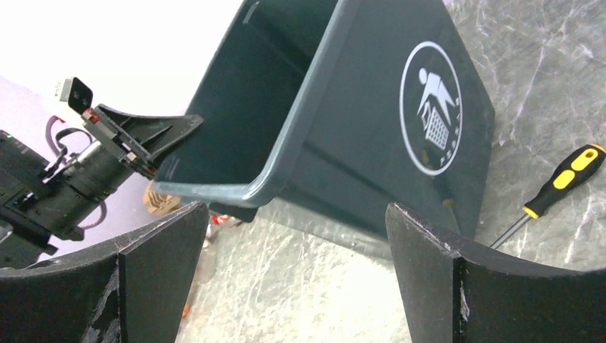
### Let me know the depth of the point at (95, 266). (in centimeters)
7.3

### What depth does the camera see the point at (245, 95) at, in centimeters?
43.8

### What's the 3D distance the point at (487, 36) to the point at (95, 266), in centimeters?
65.9

